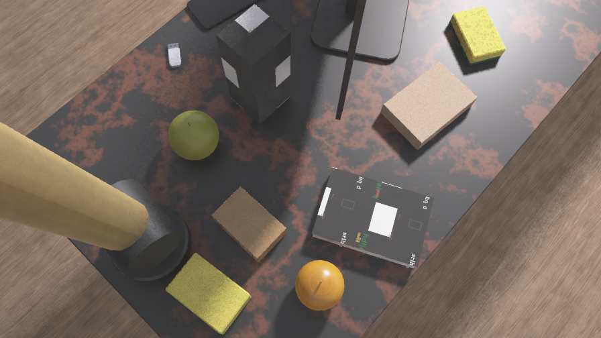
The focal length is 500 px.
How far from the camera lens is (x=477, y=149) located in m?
0.867

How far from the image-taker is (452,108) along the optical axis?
0.858 meters

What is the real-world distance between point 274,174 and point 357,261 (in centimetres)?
20.0

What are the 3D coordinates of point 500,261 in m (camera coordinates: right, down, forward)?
(0.653, 0.302, 1.634)

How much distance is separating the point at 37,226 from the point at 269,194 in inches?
16.33

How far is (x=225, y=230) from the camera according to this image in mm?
800

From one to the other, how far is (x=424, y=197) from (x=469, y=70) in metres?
0.278

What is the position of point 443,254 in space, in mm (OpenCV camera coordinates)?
(470, 281, 1639)

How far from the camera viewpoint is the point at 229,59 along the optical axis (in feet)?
2.456

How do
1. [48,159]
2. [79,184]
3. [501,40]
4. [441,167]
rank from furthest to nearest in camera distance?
1. [501,40]
2. [441,167]
3. [79,184]
4. [48,159]

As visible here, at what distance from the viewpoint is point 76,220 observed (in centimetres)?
49.3

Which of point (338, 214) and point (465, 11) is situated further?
point (465, 11)

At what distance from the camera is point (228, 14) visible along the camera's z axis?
3.100 feet

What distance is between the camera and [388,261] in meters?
0.796

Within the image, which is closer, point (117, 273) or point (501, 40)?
point (117, 273)

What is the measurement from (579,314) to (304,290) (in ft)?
4.133

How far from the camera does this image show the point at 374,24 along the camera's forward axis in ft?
3.086
